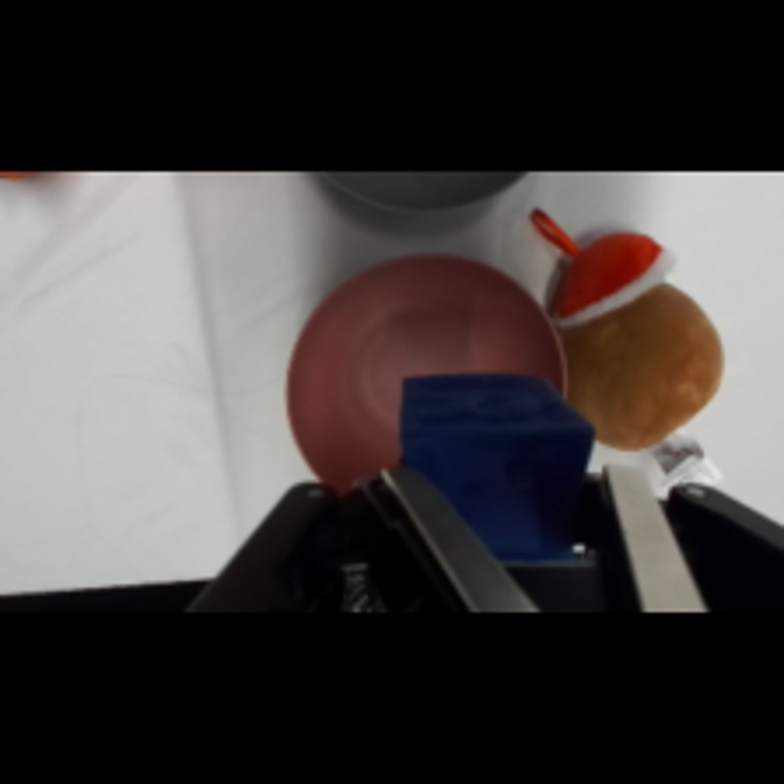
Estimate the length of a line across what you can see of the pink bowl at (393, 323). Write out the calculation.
Actual span ≈ 16.4 cm
Edge pixels: (290, 410), (533, 301)
Span in pixels = √((533 - 290)² + (410 - 301)²) = 266 px
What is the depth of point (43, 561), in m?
0.340
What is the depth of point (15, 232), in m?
0.274
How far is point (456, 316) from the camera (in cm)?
29.1
